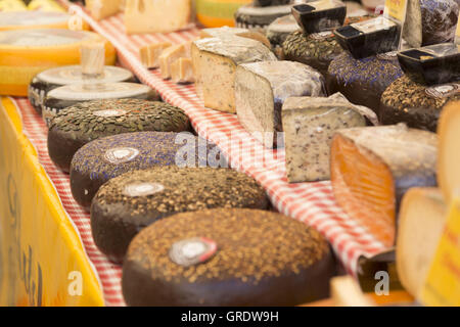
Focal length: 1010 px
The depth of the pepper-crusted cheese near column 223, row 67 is 169 centimetres.
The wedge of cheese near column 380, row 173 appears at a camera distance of 118 centimetres.
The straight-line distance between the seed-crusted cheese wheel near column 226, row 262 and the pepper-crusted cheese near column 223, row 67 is 62 centimetres.
